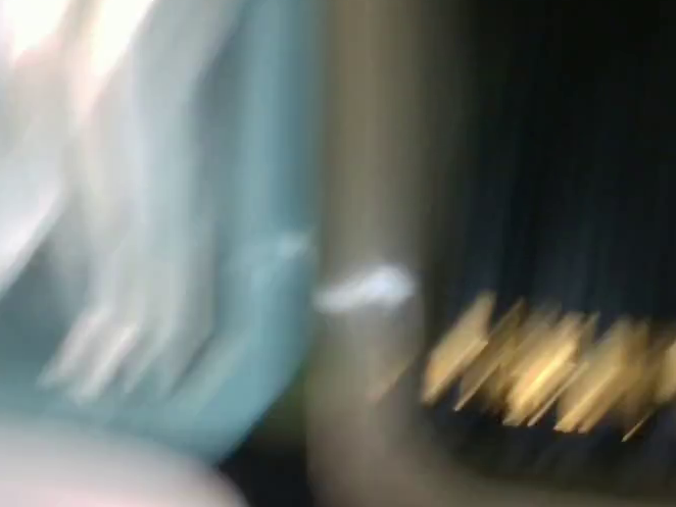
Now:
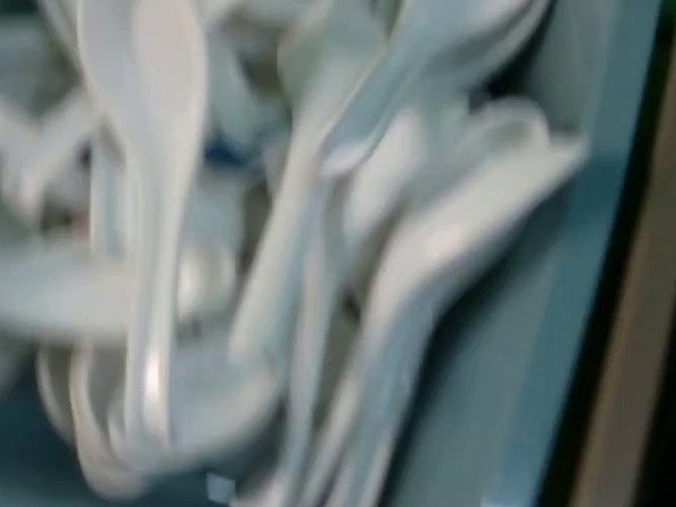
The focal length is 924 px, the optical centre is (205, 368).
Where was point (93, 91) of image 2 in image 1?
out of view
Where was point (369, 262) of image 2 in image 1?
out of view
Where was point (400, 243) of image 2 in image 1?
out of view
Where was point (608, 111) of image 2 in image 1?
out of view
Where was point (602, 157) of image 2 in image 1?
out of view
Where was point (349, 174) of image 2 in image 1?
out of view
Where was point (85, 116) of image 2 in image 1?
out of view
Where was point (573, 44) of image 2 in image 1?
out of view
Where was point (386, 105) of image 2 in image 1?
out of view
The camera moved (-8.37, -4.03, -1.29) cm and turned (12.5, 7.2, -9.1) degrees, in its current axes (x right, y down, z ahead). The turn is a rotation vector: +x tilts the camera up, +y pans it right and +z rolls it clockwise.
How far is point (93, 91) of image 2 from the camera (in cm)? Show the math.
Match in image 1: out of view, so can't triangulate
Estimated depth: about 26.5 cm
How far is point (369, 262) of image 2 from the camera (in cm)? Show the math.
Match in image 1: out of view, so can't triangulate
Estimated depth: about 26.7 cm
